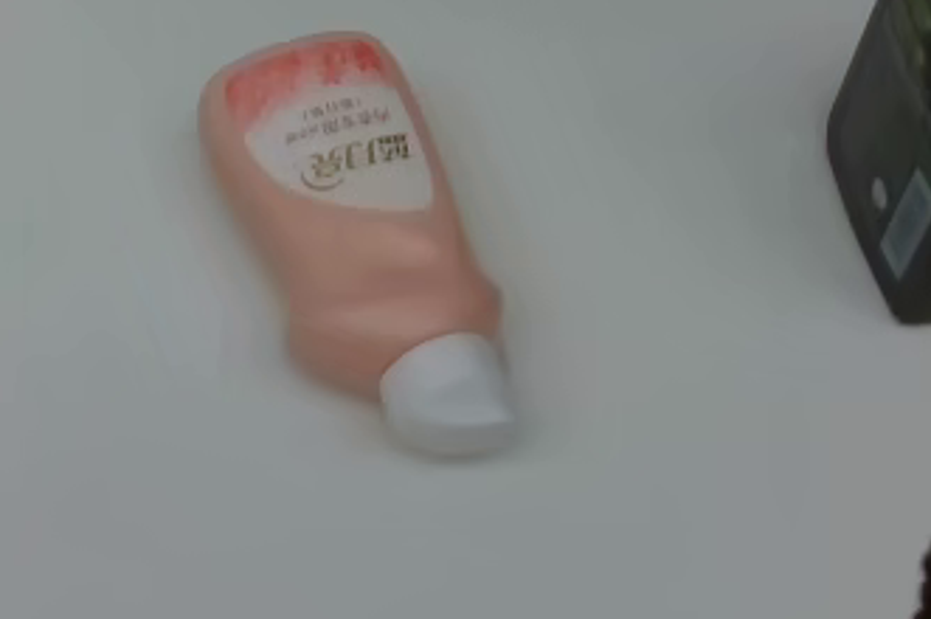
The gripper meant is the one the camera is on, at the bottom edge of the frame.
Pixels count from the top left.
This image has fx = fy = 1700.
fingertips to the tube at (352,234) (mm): 277
